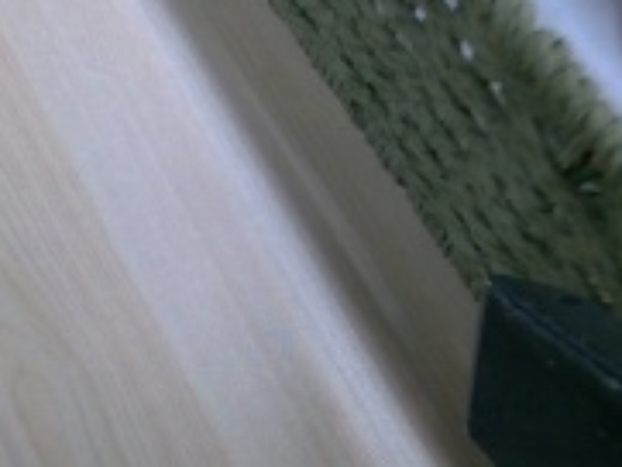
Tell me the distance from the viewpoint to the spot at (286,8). 18.5 centimetres
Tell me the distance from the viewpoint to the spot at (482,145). 14.0 centimetres
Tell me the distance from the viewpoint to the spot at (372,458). 16.9 centimetres
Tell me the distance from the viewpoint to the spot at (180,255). 17.7 centimetres
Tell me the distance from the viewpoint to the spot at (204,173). 18.3 centimetres
